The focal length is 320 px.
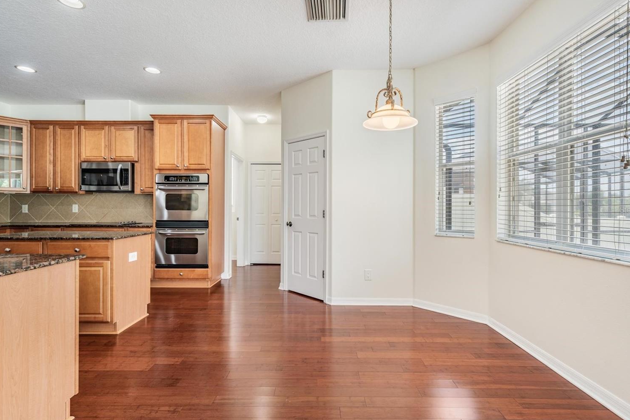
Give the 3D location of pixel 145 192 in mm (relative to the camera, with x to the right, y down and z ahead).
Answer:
(-2545, -271, 4826)

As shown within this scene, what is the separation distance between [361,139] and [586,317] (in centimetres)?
262

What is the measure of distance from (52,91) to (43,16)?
2309 mm

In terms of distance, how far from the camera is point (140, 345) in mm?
2656

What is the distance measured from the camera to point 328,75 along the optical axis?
12.6 feet

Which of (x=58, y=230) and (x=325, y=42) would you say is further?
(x=58, y=230)

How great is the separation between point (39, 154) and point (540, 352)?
6.55m

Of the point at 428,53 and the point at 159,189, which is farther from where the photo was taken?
the point at 159,189

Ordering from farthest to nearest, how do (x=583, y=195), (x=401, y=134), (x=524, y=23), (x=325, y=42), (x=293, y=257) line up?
1. (x=293, y=257)
2. (x=401, y=134)
3. (x=325, y=42)
4. (x=524, y=23)
5. (x=583, y=195)

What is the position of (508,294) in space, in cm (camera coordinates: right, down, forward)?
(174, 76, 283)

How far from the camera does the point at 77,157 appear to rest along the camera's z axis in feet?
15.7

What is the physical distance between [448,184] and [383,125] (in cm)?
148

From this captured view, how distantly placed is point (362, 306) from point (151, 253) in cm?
309

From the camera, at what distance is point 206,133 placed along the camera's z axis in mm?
4564

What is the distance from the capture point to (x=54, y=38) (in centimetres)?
311

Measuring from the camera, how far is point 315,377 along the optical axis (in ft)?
6.98

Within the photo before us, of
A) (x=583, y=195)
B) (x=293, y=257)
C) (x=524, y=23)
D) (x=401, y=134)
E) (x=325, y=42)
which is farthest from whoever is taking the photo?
(x=293, y=257)

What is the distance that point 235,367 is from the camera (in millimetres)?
2268

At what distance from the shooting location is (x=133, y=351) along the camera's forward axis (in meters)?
2.56

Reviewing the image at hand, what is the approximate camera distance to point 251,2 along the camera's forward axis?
2546 millimetres

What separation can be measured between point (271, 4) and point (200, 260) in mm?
3380

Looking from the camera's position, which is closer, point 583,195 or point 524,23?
point 583,195

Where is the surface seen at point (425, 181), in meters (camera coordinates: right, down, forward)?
(1.26, -0.33, 3.59)
